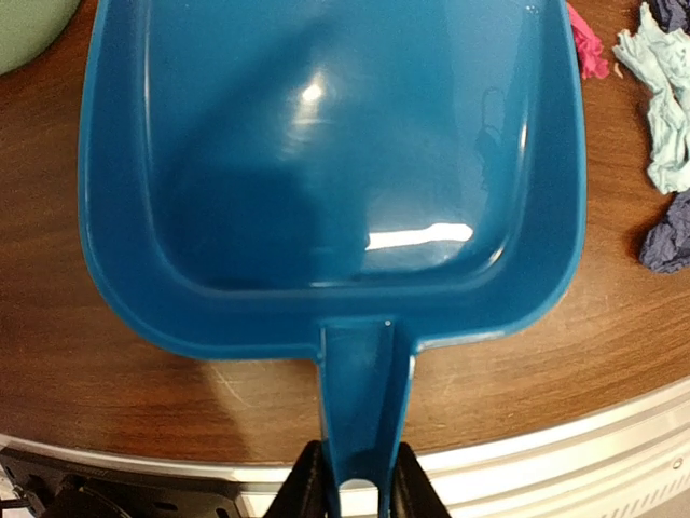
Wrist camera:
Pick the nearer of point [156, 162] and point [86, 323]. point [156, 162]
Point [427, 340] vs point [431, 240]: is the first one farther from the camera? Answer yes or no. no
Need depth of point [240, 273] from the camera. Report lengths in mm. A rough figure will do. roughly 87 mm
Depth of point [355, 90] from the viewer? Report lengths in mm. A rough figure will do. roughly 84 mm
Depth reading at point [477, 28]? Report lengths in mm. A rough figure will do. roughly 82 mm
